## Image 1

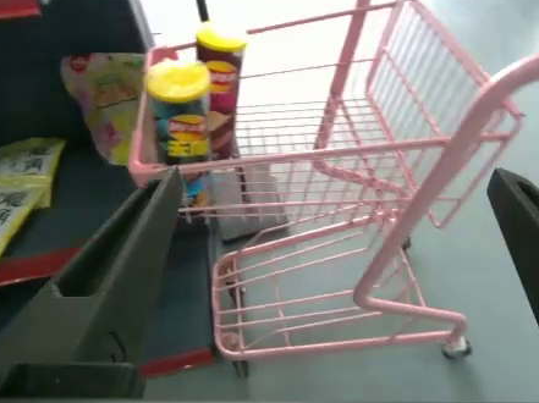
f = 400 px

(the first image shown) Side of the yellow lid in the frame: left.
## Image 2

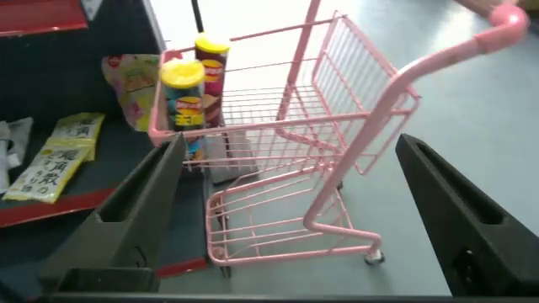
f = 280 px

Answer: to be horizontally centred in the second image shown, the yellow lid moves right.
